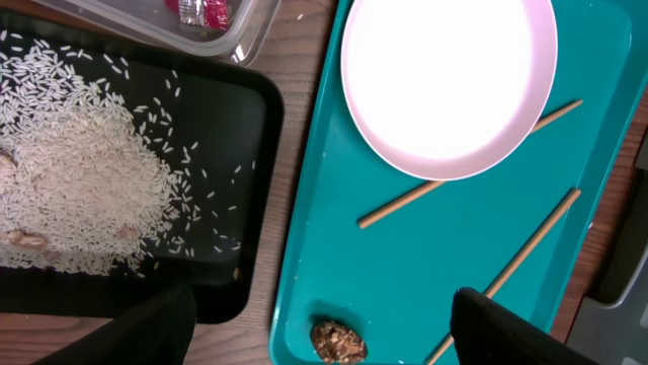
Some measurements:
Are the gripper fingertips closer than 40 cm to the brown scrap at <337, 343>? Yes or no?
Yes.
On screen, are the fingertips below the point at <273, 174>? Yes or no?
Yes.
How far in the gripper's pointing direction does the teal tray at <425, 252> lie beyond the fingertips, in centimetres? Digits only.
18.5
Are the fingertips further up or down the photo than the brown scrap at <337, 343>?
Up.
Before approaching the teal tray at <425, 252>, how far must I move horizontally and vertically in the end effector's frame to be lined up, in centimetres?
right 9.8, down 12.8
